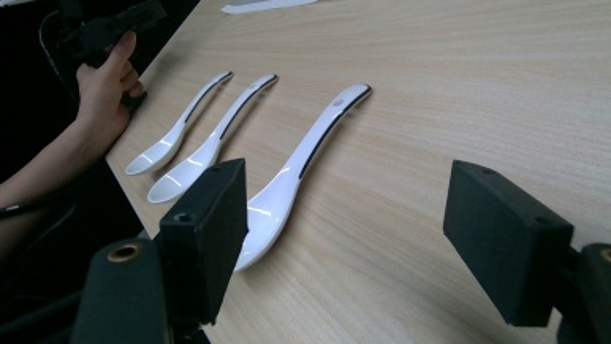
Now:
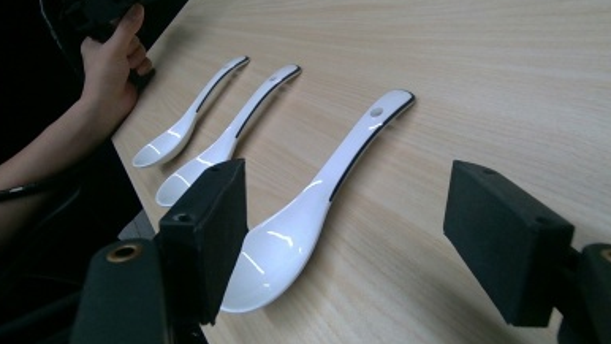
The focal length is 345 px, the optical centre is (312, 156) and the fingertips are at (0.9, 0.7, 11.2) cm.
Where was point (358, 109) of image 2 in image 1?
[324, 103]
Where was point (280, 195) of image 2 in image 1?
[258, 183]
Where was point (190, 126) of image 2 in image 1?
[179, 135]
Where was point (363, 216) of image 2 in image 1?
[328, 189]
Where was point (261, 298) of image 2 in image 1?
[240, 263]
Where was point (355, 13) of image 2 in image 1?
[323, 26]
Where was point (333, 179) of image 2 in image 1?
[301, 162]
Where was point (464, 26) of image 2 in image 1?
[411, 28]
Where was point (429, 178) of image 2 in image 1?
[385, 152]
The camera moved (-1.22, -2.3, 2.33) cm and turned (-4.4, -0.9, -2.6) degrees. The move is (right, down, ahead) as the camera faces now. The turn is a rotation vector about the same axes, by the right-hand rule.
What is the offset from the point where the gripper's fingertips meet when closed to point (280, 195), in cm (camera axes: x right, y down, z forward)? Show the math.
In image 1: (258, 183)
Lens distortion: small
Without the rotation = (258, 183) rotated by (4.4, 0.9, 2.6) degrees = (263, 154)
Disparity in y = 154 - 195 = -41 px
Pixels from centre = 154 - 156 = -2 px
Depth = (focal length * move down - pixels from centre * move ahead) / disparity = (345 * (-2.3) - (-2) * 2.33) / (-41) = (-793.5 - (-4.66)) / (-41) = -788.84 / (-41) = 19.2 cm
Right of the camera = (x - centre x) * depth / focal length = (280 - 312) * 19.2 / 345 = -1.8 cm
Down from the camera = (y - centre y) * depth / focal length = (195 - 156) * 19.2 / 345 = 2.2 cm
Offset = (right, down, depth) - fingertips = (-1.8, 2.2, 19.2) - (0.9, 0.7, 11.2) = (-2.7, 1.5, 8.0) cm
Between the fingers? no
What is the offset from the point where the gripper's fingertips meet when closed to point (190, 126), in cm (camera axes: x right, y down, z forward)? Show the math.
In image 1: (179, 135)
Lens distortion: small
Without the rotation = (179, 135) rotated by (4.4, 0.9, 2.6) degrees = (186, 103)
Disparity in y = 103 - 126 = -23 px
Pixels from centre = 103 - 156 = -53 px
Depth = (focal length * move down - pixels from centre * move ahead) / disparity = (345 * (-2.3) - (-53) * 2.33) / (-23) = (-793.5 - (-123.49)) / (-23) = -670.01 / (-23) = 29.1 cm
Right of the camera = (x - centre x) * depth / focal length = (190 - 312) * 29.1 / 345 = -10.3 cm
Down from the camera = (y - centre y) * depth / focal length = (126 - 156) * 29.1 / 345 = -2.5 cm
Offset = (right, down, depth) - fingertips = (-10.3, -2.5, 29.1) - (0.9, 0.7, 11.2) = (-11.2, -3.2, 17.9) cm
Between the fingers? no
